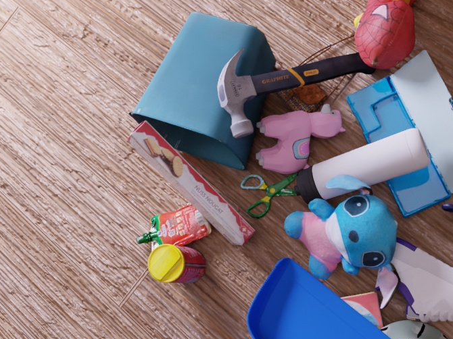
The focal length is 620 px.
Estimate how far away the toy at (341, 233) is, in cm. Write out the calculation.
Endpoints: (310, 201), (392, 296)
Actual span: about 20.8 cm
Span in the image = sqrt((392 - 310)^2 + (296 - 201)^2) = 125 px
Depth = focal length * actual span / span in the image = 620 * 20.8 / 125 = 103.2 cm
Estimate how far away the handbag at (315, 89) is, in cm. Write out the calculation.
Endpoints: (278, 95), (353, 36)
Actual span: about 17.8 cm
Span in the image = sqrt((353 - 278)^2 + (95 - 36)^2) = 95 px
Depth = focal length * actual span / span in the image = 620 * 17.8 / 95 = 116.2 cm
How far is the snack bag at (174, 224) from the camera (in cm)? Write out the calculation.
Endpoints: (137, 241), (205, 218)
Actual span: about 13.7 cm
Span in the image = sqrt((205 - 137)^2 + (241 - 218)^2) = 72 px
Depth = focal length * actual span / span in the image = 620 * 13.7 / 72 = 118.0 cm
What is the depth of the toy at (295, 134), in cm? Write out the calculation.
Endpoints: (261, 149), (339, 133)
Actual span: about 14.3 cm
Span in the image = sqrt((339 - 261)^2 + (149 - 133)^2) = 80 px
Depth = focal length * actual span / span in the image = 620 * 14.3 / 80 = 110.8 cm
